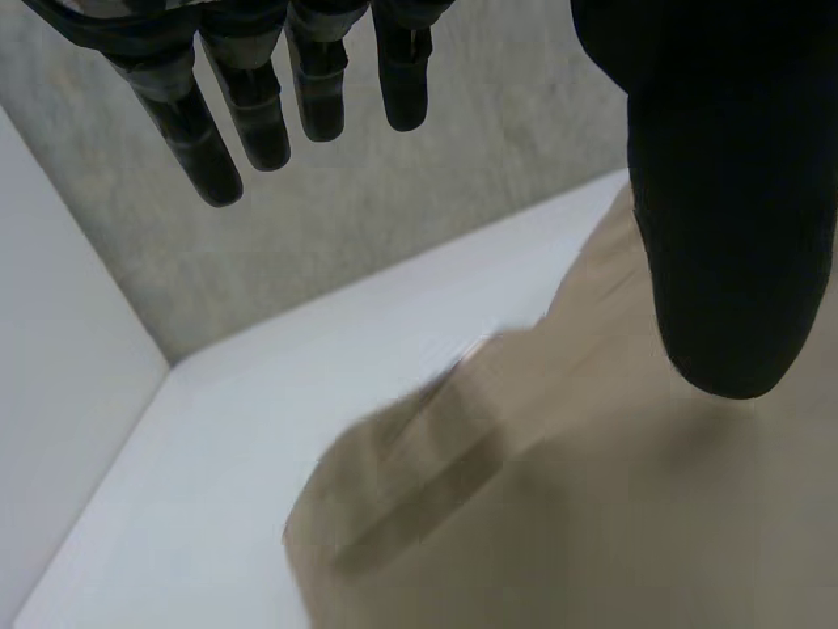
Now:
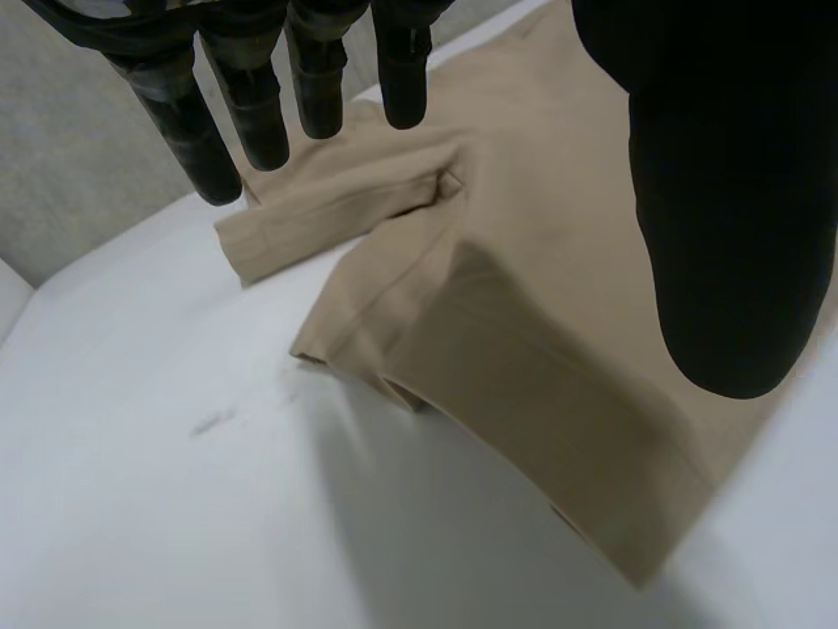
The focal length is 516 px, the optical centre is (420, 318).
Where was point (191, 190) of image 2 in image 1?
[330, 290]
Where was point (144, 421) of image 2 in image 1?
[292, 591]
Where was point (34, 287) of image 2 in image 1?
[171, 366]
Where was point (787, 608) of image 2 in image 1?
out of view
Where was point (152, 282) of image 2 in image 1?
[293, 393]
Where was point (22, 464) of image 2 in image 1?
[152, 604]
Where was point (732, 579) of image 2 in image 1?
out of view
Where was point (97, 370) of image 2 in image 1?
[235, 494]
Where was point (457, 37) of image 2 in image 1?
[612, 169]
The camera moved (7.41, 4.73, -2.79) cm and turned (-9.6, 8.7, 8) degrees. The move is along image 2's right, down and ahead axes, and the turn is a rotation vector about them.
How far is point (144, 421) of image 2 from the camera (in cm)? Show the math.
In image 1: (292, 591)
Lens distortion: small
Corrected for the turn = (292, 591) rotated by (9.6, -8.7, -8) degrees = (251, 517)
Shift in x = 251 - 144 = 107 px
Pixels from centre = 251 - 420 = -169 px
Depth = (focal length × move right - pixels from centre × move ahead) / shift = (516 × 7.41 - (-169) × (-2.79)) / 107 = (3823.56 - 471.51) / 107 = 3352.05 / 107 = 31.3 cm
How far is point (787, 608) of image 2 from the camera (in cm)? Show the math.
In image 1: out of view, so can't triangulate
Estimated depth ≈ 13.6 cm
